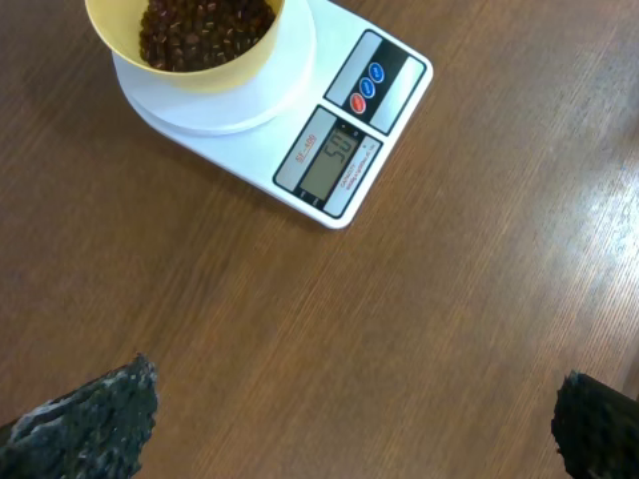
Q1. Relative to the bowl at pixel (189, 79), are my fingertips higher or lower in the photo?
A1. lower

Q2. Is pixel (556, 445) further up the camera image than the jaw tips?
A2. no

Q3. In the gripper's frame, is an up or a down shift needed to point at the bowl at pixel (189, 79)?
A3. up

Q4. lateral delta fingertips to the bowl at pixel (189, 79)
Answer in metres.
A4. 0.102 metres left

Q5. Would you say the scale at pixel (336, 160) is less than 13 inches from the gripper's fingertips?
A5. yes

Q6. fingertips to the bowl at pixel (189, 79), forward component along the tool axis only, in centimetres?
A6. roughly 20.0 centimetres

